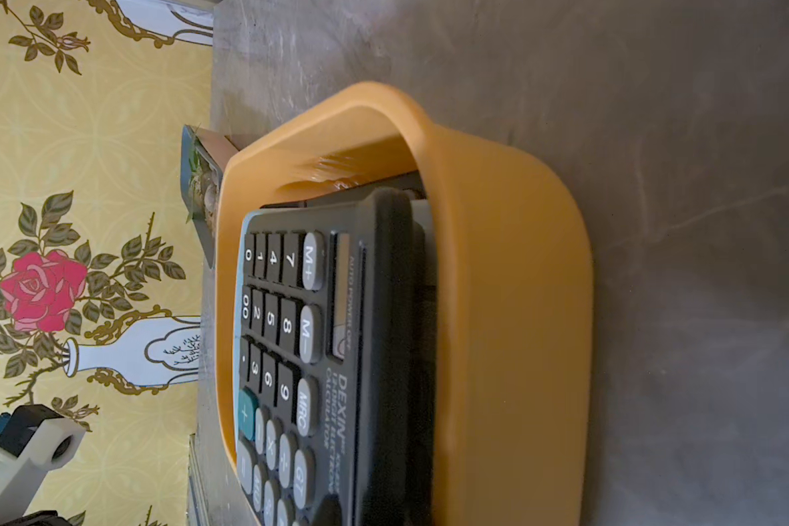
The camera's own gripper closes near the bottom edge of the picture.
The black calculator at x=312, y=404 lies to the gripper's left.
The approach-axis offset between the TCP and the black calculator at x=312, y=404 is 2.0 centimetres.
